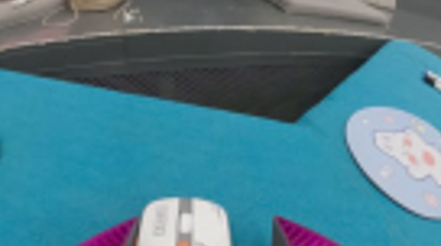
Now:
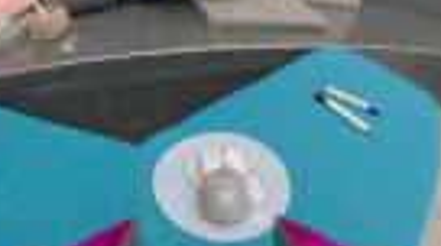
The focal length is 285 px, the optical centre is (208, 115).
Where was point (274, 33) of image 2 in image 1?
[348, 23]
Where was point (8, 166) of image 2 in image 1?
[93, 157]
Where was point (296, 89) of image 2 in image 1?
[405, 71]
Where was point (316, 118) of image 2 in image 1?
[434, 98]
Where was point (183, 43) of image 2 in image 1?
[272, 22]
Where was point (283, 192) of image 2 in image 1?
out of view
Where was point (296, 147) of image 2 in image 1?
[439, 122]
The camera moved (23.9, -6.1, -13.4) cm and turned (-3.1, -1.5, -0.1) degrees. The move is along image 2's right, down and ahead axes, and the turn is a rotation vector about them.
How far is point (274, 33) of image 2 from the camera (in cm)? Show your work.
In image 1: (348, 23)
Lens distortion: too large to triangulate
Depth by eye ≈ 86.7 cm
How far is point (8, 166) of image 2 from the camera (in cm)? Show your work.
In image 1: (93, 157)
Lens distortion: too large to triangulate
Depth by eye ≈ 38.8 cm
